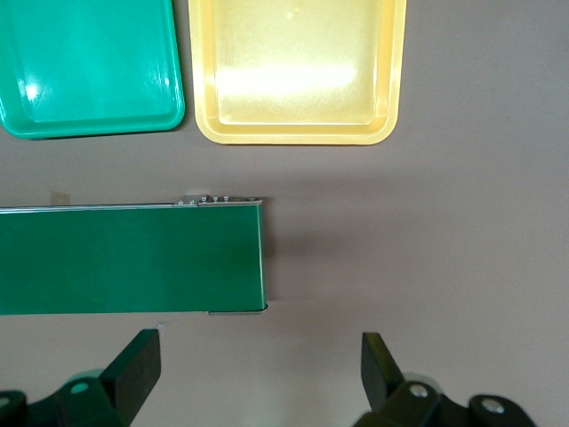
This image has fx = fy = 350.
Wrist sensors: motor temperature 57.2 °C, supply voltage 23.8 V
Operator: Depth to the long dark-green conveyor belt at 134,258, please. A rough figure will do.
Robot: About 18 inches.
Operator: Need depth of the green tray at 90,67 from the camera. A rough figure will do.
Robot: It's roughly 18 inches from the lens.
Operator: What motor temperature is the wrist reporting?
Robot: The motor temperature is 57.2 °C.
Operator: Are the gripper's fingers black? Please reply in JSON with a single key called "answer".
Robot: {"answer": "yes"}
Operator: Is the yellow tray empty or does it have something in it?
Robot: It's empty.
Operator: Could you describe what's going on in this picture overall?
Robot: A camera looks down at a plain greyish surface with a green tray and a yellow one along the top edge. A long dark-green conveyor belt comes in from the left, and two dark gripper fingers reach in from the bottom.
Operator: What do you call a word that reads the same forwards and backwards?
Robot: A word that reads the same both ways is called a palindrome.
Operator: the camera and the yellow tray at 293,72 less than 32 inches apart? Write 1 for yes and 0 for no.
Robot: 1
